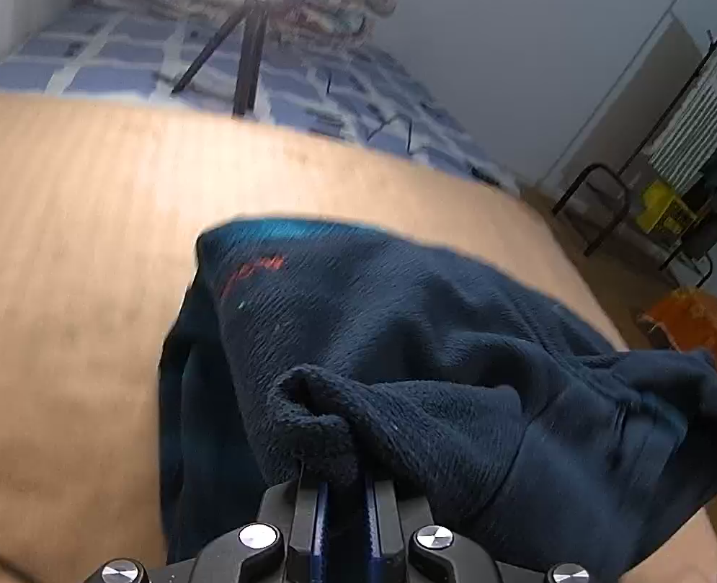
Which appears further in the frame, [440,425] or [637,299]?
[637,299]

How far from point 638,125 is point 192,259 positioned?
2.61 metres

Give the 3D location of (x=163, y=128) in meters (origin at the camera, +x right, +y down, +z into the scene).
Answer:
(-0.201, -0.176, 0.410)

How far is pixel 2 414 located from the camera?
0.16 meters

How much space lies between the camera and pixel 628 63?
173.2 centimetres

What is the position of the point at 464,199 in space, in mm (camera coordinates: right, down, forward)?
(157, -139, 636)

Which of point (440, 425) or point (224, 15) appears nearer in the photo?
point (440, 425)

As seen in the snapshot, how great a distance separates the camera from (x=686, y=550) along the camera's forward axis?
31.9 centimetres

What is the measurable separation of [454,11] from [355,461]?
182.3cm

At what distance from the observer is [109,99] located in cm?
45.5

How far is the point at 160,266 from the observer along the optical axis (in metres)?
0.28

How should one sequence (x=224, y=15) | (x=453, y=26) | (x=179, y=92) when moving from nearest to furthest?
1. (x=179, y=92)
2. (x=224, y=15)
3. (x=453, y=26)

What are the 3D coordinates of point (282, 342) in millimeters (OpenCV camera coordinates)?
(-22, 14, 125)

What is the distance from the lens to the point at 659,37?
1613 mm

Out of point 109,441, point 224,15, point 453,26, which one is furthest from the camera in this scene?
point 453,26

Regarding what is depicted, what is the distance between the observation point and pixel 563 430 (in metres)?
0.14

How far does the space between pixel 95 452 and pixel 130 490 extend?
2.6 centimetres

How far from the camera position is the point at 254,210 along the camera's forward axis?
374 millimetres

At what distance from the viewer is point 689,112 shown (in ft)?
4.98

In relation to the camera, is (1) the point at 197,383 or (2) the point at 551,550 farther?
(1) the point at 197,383

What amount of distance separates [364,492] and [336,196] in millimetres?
390

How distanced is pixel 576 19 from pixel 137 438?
2185mm

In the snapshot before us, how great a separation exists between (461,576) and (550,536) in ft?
0.25
